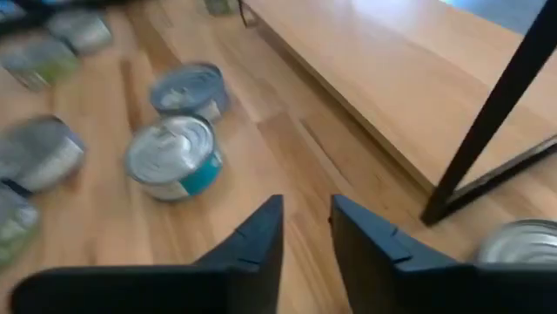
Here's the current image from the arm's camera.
If the robot picked up the silver tin at 41,146, it would carry it to the wooden board at 411,57 by moving it to the right in the frame.
In this photo, the way the wooden board at 411,57 must go, left or right, to reach the silver-lidded tin at 172,155 is left.
Toward the wooden board at 411,57, the silver-lidded tin at 172,155 must move in the image in this vertical direction: up.
Vertical direction of the wooden board at 411,57 from the silver tin at 41,146 in the frame: up
